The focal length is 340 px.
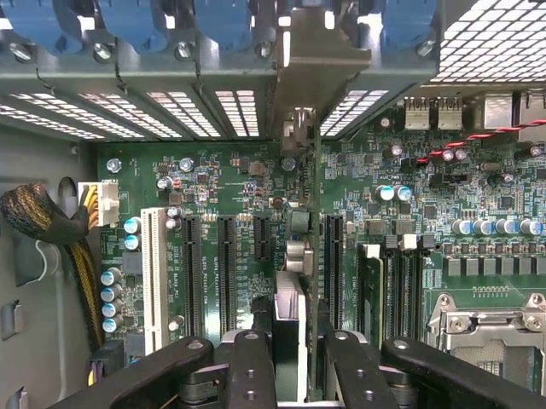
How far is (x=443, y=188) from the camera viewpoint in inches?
7.70

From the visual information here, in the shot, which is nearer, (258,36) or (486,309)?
(258,36)

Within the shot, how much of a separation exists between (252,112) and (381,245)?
104 mm

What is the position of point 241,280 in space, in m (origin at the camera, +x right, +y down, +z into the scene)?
(-0.018, 0.042, 0.196)

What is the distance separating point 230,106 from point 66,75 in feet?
0.16

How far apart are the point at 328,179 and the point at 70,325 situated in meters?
0.16

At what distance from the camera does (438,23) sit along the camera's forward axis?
0.08m

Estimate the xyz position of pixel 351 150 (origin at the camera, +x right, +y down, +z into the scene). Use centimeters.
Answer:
(4.6, -3.4, 19.4)

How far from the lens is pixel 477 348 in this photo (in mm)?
197

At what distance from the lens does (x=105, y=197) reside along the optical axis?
0.573ft

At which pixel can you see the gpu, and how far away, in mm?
(290, 327), 123 mm

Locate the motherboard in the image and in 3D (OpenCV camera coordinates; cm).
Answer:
(231,179), at (-2.3, -1.7, 19.4)

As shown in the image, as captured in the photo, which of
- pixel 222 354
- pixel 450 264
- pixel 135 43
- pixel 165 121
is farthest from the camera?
pixel 450 264

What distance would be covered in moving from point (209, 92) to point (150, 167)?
10.7 cm

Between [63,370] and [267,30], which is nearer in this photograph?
[267,30]

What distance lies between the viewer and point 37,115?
0.12 metres

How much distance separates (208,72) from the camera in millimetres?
85

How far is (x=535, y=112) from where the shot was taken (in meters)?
0.17

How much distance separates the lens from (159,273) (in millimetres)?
185
